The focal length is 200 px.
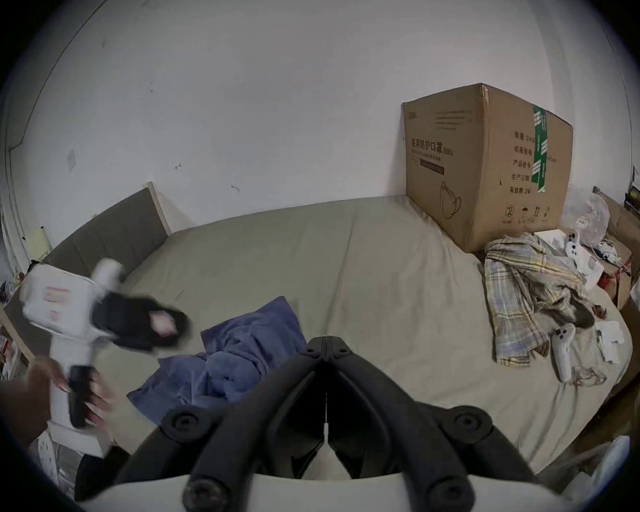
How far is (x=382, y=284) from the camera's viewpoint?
1.559 ft

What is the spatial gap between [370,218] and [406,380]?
0.64 metres

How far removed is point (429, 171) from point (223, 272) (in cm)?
85.9

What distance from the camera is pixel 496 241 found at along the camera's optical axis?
0.44 meters

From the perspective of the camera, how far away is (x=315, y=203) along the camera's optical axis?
1.06 meters

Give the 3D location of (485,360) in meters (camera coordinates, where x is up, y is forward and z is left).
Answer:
(-0.192, 0.256, -0.298)

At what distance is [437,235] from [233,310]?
2.199ft

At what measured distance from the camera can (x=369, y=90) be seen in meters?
0.74

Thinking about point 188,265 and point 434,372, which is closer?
point 434,372

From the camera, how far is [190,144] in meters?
0.87

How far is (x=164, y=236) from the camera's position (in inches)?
42.60

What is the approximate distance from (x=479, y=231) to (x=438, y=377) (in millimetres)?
450

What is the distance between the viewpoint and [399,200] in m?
0.94

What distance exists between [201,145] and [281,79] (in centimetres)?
54.2

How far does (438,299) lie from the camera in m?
0.40

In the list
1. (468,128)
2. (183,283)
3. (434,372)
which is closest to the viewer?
(434,372)

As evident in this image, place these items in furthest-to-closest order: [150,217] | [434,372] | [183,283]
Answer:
[150,217] > [183,283] > [434,372]

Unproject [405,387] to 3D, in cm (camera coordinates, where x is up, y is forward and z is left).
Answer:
(-21.2, 26.3, -13.5)

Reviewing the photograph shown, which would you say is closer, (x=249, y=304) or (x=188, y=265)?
(x=249, y=304)

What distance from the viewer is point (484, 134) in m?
0.34

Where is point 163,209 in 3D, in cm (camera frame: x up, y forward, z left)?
(30.6, 107.6, 104.0)

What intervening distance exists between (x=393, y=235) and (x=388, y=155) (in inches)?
20.48

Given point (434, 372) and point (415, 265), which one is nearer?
point (434, 372)
